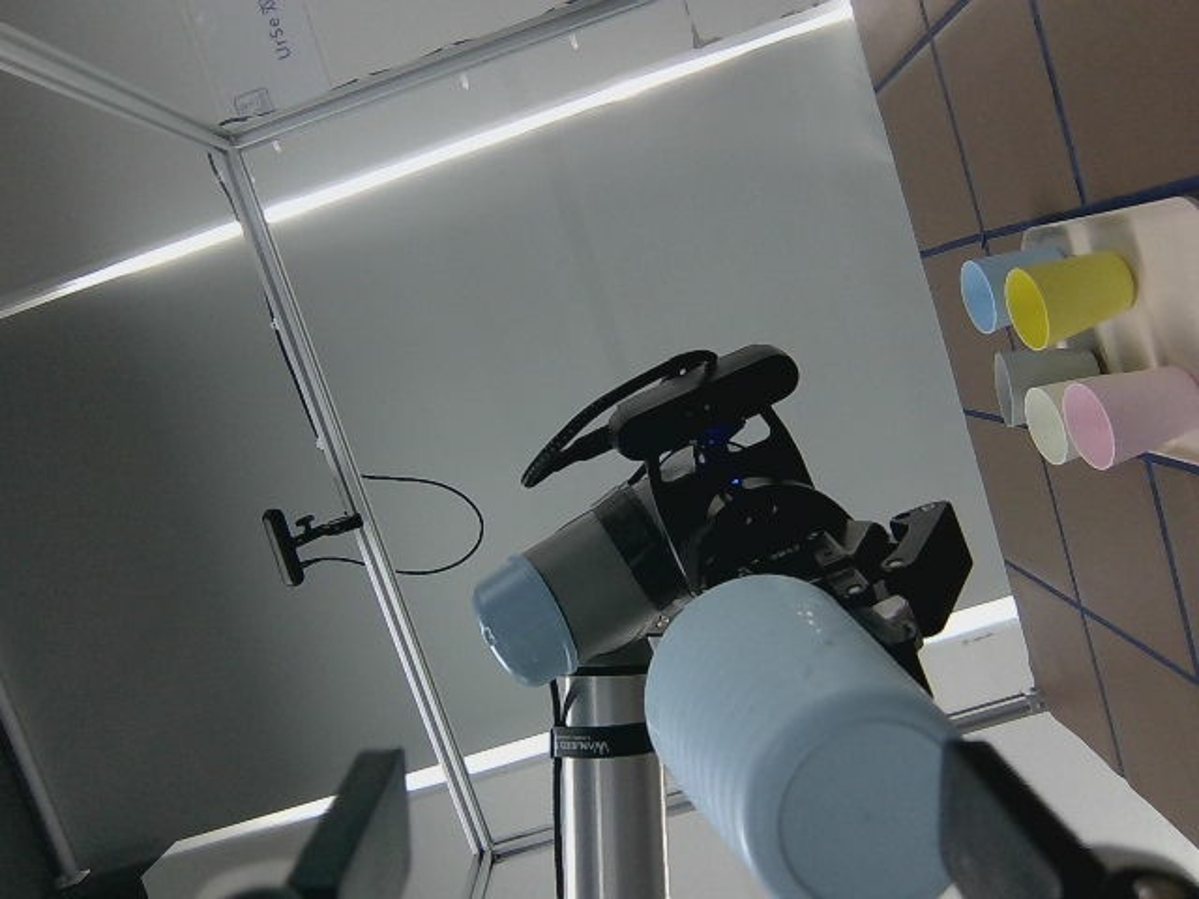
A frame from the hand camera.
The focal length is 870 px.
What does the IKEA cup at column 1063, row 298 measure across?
65 millimetres.
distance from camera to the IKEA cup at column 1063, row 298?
749 millimetres.
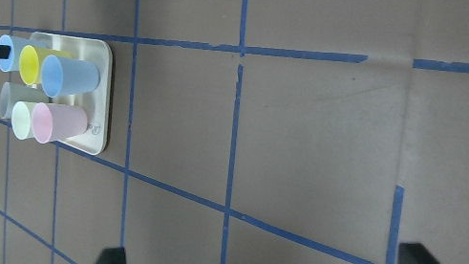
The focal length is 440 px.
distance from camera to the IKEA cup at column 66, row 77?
790 millimetres.
